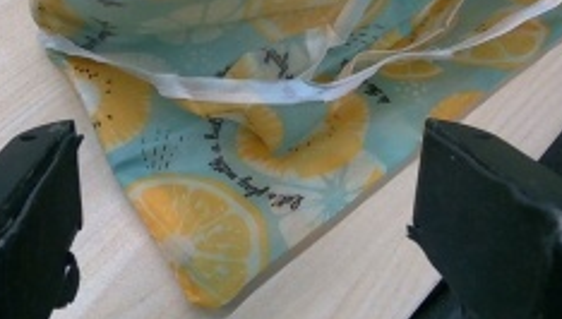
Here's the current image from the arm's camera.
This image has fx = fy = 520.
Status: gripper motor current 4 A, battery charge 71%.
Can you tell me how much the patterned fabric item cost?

I can't tell its price from the photo.

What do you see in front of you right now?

I see a teal, fruit-patterned fabric item with white edging lying on a light wood surface, with my two black gripper fingers on either side.

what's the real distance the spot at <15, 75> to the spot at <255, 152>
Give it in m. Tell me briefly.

Estimated: 0.098 m.

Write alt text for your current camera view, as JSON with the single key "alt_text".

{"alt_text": "A teal fabric item with a yellow fruit print and white trim lies on a pale wooden surface between two black gripper fingers."}

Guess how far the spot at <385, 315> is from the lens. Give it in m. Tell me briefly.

Roughly 0.171 m from the viewpoint.

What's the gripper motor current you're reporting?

The gripper motor current is 4 A.

